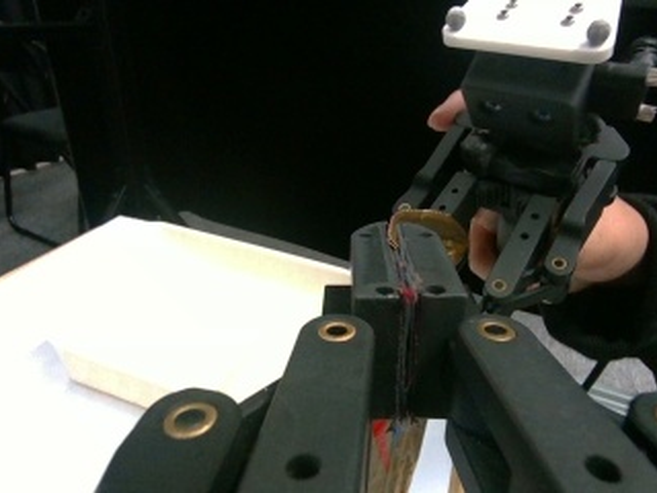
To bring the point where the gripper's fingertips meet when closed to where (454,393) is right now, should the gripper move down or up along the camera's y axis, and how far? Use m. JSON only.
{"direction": "down", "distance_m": 0.019}

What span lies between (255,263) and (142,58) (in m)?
0.997

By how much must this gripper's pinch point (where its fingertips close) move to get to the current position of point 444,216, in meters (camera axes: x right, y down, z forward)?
(0.033, -0.020, 0.068)

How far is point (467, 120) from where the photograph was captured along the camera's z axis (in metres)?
0.214

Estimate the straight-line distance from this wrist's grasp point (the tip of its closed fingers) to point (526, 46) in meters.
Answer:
0.104

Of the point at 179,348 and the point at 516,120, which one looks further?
the point at 179,348

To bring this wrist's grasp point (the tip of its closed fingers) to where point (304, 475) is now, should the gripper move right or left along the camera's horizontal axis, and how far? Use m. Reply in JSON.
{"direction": "left", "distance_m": 0.018}

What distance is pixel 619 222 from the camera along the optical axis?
0.724 feet

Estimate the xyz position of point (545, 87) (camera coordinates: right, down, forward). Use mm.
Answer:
(81, -59, 162)

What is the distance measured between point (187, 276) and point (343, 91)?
0.550 metres

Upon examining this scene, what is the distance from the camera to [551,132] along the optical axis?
0.176 m

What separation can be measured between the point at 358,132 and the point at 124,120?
2.691 ft

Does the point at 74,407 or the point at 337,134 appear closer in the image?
the point at 74,407

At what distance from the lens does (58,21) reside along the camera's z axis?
1226 mm

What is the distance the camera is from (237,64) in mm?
972

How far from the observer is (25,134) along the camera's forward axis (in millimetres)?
1583

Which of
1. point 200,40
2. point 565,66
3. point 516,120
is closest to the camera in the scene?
point 565,66

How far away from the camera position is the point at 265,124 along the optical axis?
0.981m

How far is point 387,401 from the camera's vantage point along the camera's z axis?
84 millimetres

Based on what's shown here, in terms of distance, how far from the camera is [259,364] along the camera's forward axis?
1.156 ft

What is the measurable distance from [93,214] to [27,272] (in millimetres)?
1139

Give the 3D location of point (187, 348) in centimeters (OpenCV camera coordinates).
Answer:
(-11.3, 8.2, 36.5)

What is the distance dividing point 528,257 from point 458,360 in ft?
0.346

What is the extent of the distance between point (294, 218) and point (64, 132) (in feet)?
3.296

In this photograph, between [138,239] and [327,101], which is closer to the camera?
[138,239]

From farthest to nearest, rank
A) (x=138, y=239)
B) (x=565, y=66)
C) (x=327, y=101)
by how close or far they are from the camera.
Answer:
(x=327, y=101), (x=138, y=239), (x=565, y=66)

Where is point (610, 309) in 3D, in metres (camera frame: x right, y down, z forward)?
(0.174, 0.039, 0.265)
